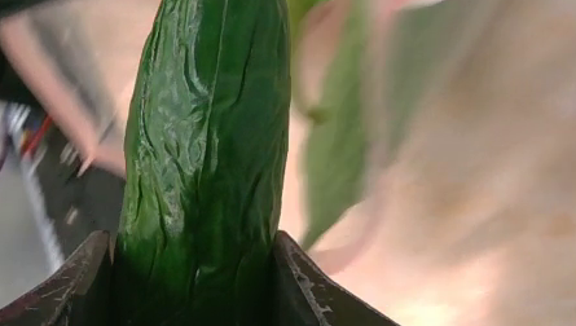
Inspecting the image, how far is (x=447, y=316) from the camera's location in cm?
28.4

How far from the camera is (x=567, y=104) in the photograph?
265 millimetres

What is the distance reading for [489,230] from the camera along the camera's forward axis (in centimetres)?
27.8

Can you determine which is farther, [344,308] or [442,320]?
[442,320]

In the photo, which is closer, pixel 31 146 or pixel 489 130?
pixel 489 130

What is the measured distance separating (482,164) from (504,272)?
5.1cm

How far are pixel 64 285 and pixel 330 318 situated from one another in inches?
1.89

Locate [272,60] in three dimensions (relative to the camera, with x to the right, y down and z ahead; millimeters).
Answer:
(-3, -20, 112)

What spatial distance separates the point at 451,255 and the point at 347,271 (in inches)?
2.26

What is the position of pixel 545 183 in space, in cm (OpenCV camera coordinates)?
(11.3, 0.9, 26.7)

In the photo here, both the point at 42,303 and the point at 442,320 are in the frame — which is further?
the point at 442,320

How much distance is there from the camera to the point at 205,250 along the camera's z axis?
0.109 metres

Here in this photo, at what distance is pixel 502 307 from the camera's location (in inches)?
10.65

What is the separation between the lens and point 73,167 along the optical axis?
467 millimetres

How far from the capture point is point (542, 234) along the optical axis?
0.868 ft

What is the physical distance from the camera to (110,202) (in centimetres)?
43.3

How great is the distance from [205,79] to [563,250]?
212 millimetres
